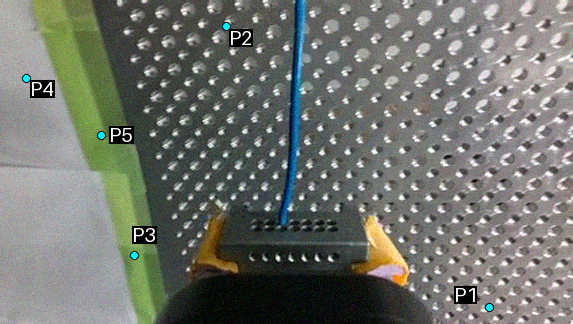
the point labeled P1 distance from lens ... 14 in
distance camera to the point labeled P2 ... 11 in
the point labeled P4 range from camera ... 13 in
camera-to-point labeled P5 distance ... 14 in
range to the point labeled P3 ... 16 in
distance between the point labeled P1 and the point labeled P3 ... 13 in
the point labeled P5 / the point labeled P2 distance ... 6 in
